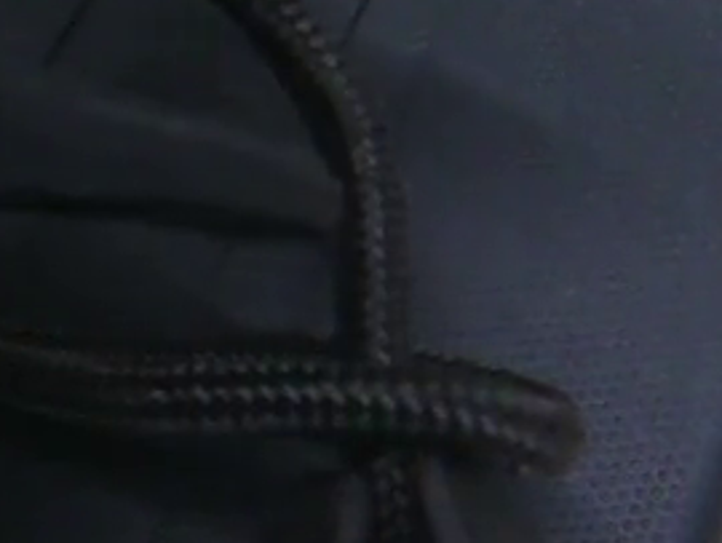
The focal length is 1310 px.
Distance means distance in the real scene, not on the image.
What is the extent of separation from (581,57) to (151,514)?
0.086 meters

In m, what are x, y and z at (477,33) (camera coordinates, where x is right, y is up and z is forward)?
(0.017, 0.034, 0.189)

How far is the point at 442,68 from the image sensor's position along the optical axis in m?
0.187

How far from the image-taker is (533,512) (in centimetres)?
16.5

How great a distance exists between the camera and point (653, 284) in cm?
17.4

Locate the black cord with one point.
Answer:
[354,175]

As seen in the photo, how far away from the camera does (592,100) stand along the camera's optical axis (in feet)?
0.604

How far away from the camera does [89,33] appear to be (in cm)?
19.2

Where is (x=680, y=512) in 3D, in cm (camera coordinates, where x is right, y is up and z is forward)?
(4.0, -3.0, 16.5)

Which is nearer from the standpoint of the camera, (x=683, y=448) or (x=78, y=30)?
(x=683, y=448)

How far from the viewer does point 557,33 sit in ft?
0.617

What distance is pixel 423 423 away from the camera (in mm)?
121

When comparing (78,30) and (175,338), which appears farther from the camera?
(78,30)

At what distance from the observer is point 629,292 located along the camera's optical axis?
174mm

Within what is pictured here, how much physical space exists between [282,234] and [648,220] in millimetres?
49

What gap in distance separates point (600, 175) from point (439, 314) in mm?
30

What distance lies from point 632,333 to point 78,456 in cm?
7.3

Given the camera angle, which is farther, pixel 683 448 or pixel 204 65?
pixel 204 65
